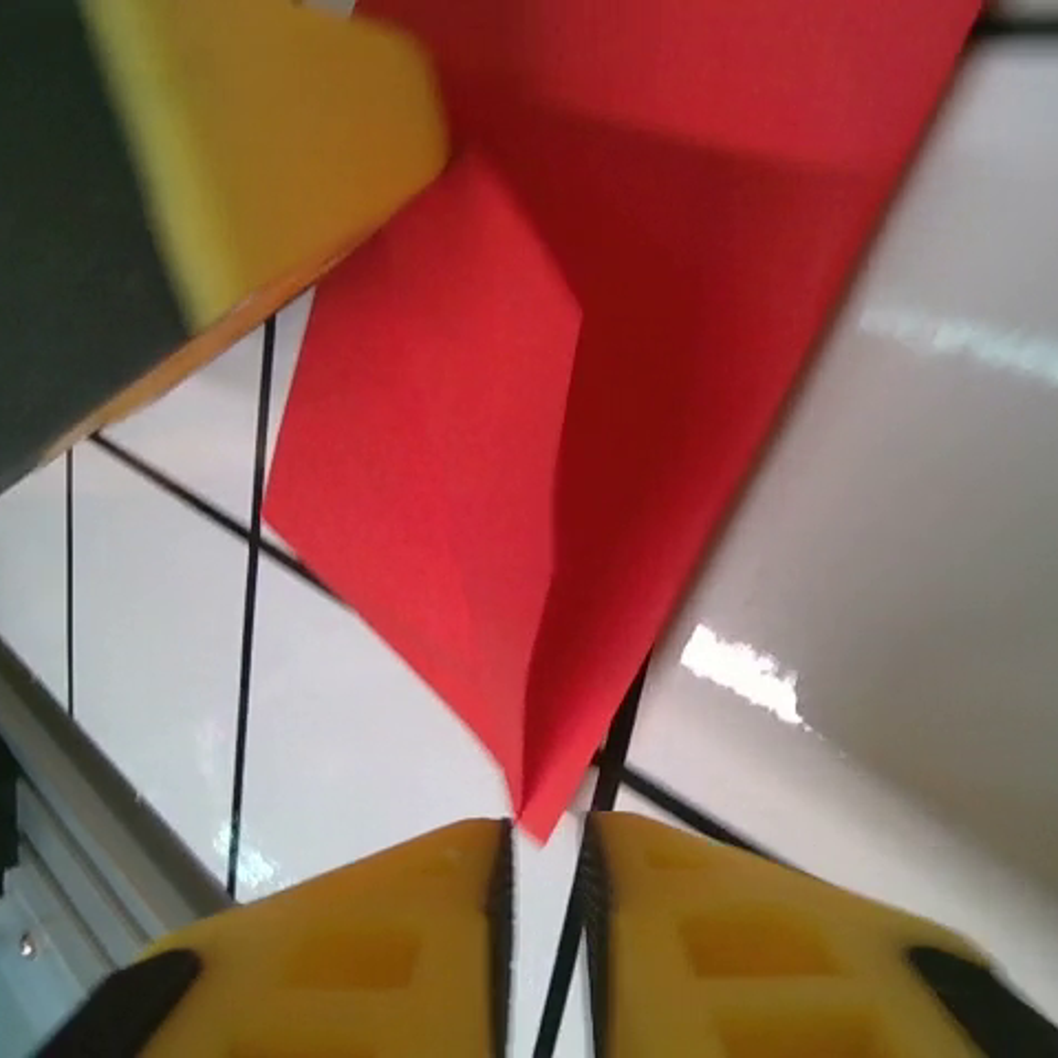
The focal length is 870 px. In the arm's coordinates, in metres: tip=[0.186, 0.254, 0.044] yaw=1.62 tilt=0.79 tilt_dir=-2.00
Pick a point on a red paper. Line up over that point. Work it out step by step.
Red paper: at (554, 362)
Going straight down, the gripper lands at: (720, 762)
Gap right in the image: about -0.024 m
Gap up in the image: about 0.055 m
Image right, in the arm's axes = (cos(yaw), sin(yaw)) = (cos(1.62), sin(1.62)) = (-0.049, 0.999)
Image up, in the arm's axes = (-sin(yaw), cos(yaw)) = (-0.999, -0.049)
Move = gap right * image right + gap up * image up = -0.024 * (-0.049, 0.999) + 0.055 * (-0.999, -0.049) = (-0.054, -0.027) m
Target = tip + move = (0.186, 0.254) + (-0.054, -0.027) = (0.132, 0.227) m
Distance to move = sqrt((-0.054)^2 + (-0.027)^2) = 0.060 m
Already lined up (within 0.02 m)? 0.060 >= 0.02, so no
